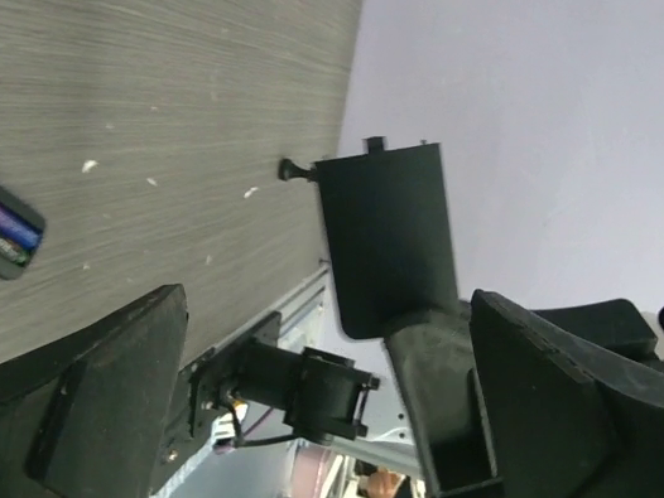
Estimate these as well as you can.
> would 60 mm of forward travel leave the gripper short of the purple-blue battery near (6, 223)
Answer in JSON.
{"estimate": true}
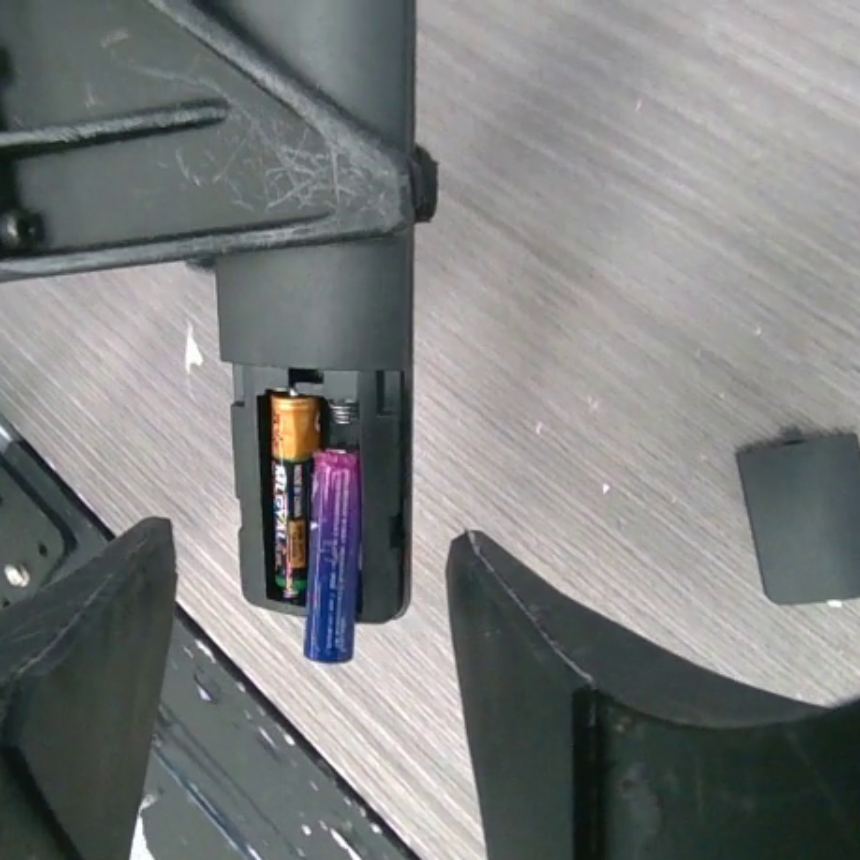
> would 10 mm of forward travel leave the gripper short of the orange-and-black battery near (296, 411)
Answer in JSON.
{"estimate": true}
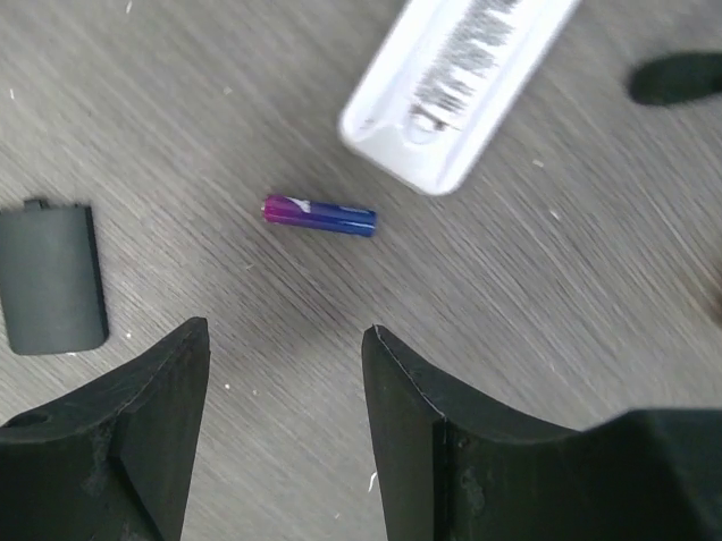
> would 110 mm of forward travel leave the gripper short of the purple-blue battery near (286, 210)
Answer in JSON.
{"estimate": false}
